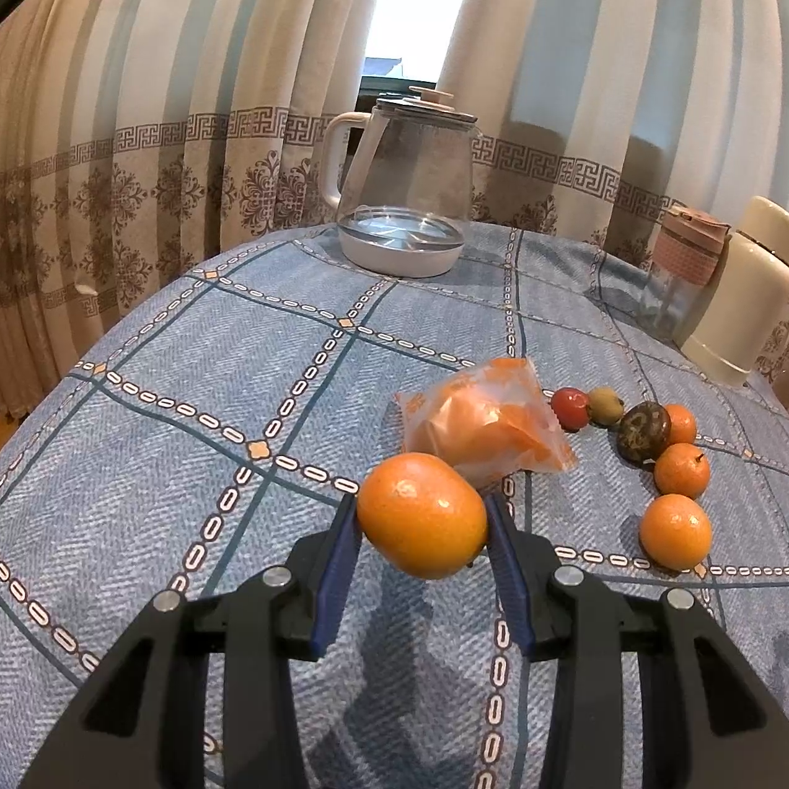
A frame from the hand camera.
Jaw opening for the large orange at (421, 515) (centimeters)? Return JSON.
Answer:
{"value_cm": 3.9}
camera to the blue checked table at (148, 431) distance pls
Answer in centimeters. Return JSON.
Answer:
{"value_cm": 15.9}
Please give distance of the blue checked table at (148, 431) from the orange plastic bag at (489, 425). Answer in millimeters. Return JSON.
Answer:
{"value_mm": 169}
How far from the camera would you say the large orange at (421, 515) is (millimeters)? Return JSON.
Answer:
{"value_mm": 97}
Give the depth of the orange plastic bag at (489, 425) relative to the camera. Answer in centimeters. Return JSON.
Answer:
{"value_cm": 16.2}
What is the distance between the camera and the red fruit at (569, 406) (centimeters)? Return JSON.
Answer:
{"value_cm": 23.5}
